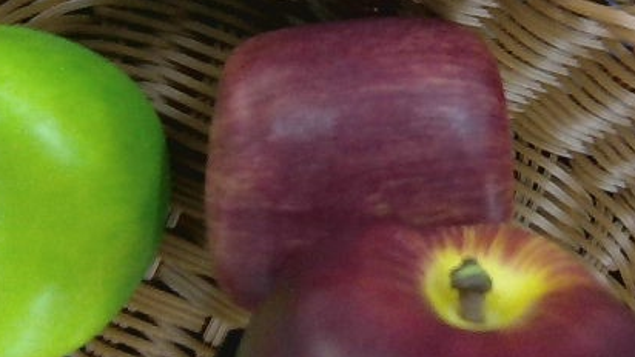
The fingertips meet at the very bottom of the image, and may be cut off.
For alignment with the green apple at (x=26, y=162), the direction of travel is left.
